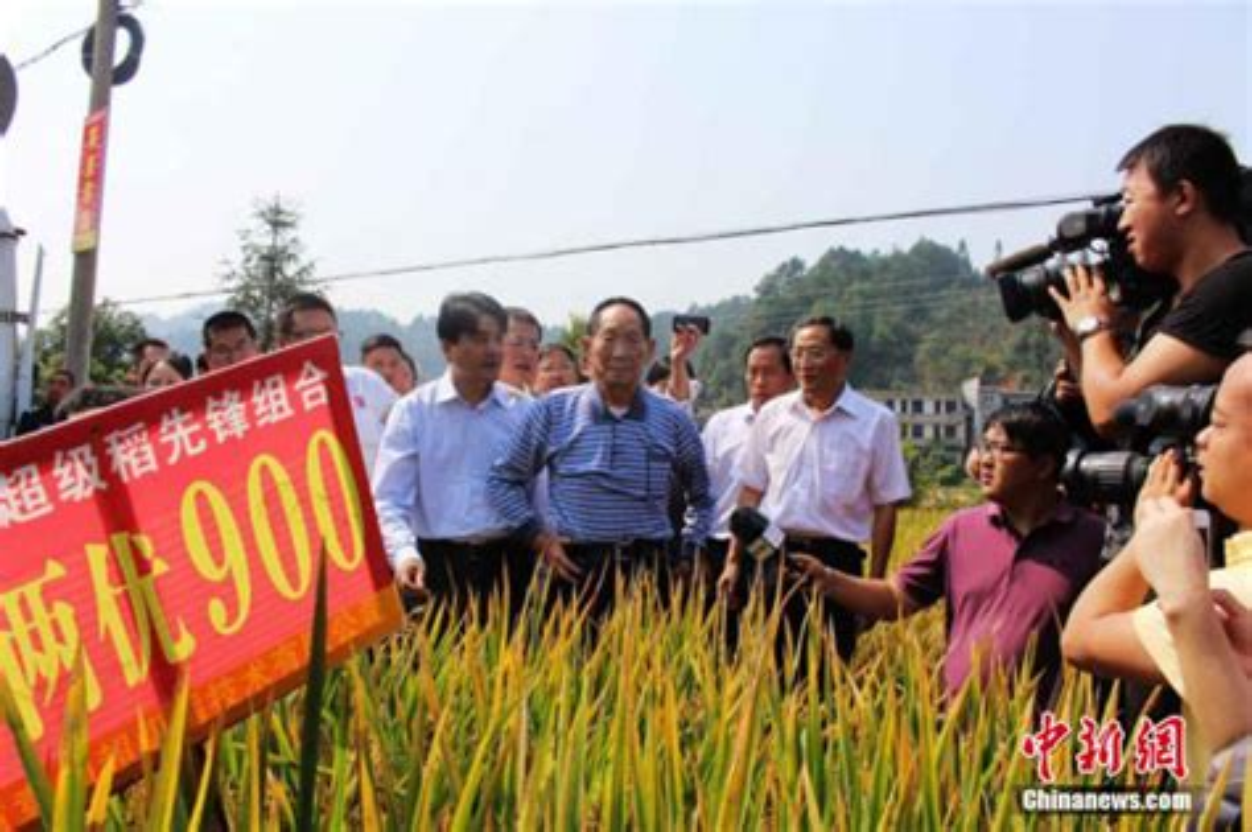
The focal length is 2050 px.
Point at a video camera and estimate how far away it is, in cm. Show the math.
Location: (1071, 249)
Edges: (989, 276), (1171, 278)
Size in the image = sqrt((1171 - 989)^2 + (278 - 276)^2) = 182 px
True size ≈ 39.2 cm
Depth = focal length * true size / size in the image = 2050 * 39.2 / 182 = 441.5 cm
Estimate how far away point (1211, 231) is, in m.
4.191
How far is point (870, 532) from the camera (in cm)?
627.8
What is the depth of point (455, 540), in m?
5.849
